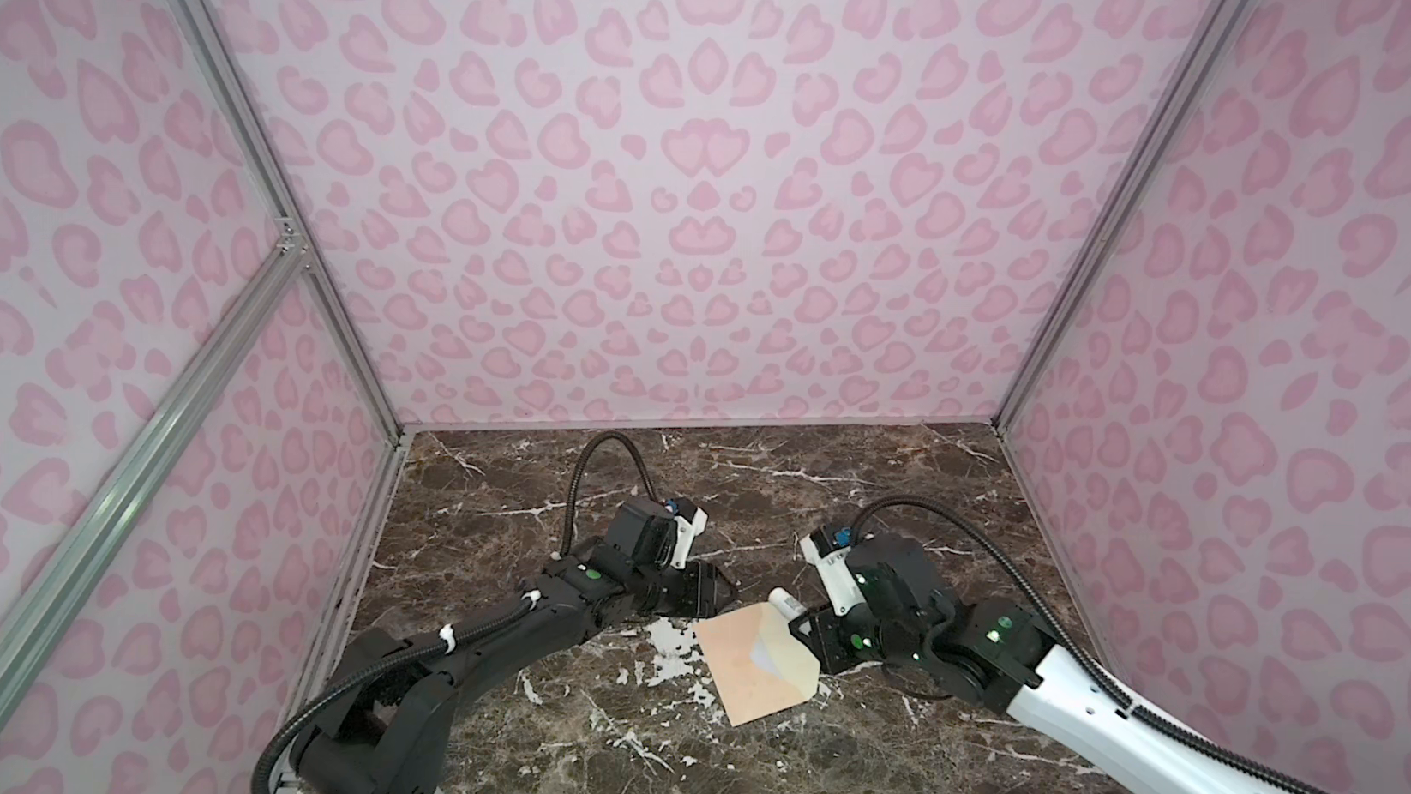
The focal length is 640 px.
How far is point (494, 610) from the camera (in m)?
0.56
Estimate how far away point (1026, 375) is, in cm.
115.8
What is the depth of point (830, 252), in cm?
100.3
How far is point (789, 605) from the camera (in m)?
0.76
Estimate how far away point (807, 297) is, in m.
1.07
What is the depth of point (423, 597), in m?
1.00
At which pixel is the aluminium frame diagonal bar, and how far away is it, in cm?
(264, 291), 85.4 cm
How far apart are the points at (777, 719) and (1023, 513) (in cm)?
57.8
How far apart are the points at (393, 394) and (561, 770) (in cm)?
76.6
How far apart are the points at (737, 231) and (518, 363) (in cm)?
45.1
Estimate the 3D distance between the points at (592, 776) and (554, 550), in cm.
35.9
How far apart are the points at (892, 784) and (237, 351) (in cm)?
98.6
